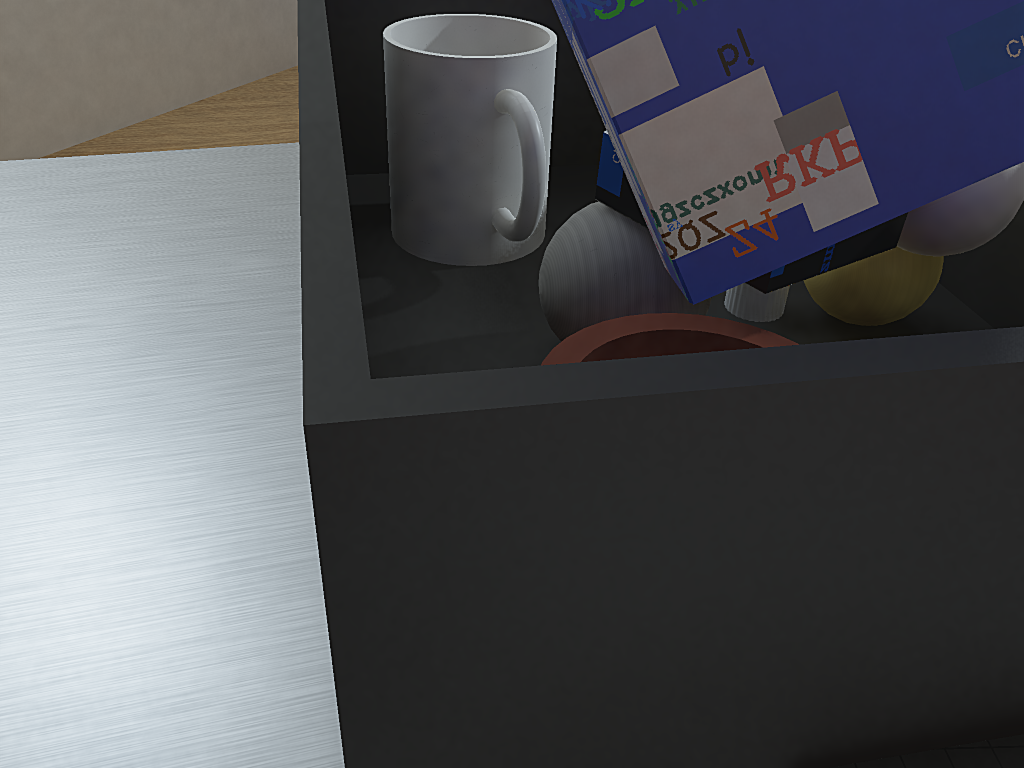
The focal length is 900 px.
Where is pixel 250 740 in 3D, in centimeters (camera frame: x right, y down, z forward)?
(-6.5, 8.9, 22.4)

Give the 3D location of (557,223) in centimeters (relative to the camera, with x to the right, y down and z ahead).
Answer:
(2.4, -8.4, 47.2)

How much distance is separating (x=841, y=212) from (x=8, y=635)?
0.243m

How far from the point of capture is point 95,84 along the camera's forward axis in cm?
295.7

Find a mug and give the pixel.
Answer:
(469,135)

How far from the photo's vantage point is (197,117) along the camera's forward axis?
10.559 feet

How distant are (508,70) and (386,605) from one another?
0.281 meters

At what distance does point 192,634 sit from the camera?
9.85 inches

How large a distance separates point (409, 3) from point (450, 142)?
12.2 cm

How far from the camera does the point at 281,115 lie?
3268mm

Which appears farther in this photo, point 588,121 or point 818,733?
point 588,121

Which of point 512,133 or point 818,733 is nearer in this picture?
point 818,733

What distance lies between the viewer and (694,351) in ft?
0.980

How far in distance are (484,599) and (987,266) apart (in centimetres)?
33.2

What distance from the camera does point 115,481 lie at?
0.301 meters

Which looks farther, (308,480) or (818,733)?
(308,480)

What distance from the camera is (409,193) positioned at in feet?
1.375

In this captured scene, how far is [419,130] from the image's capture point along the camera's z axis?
15.65 inches
